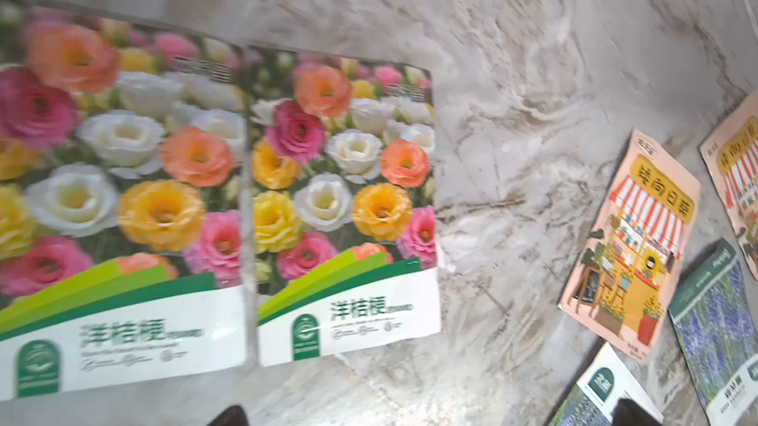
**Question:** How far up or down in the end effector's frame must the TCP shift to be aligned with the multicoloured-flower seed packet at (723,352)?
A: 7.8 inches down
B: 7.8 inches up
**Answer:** A

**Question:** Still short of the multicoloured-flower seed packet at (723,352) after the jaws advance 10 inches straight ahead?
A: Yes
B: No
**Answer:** B

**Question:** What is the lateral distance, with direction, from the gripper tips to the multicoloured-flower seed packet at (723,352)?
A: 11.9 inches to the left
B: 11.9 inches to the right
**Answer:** B

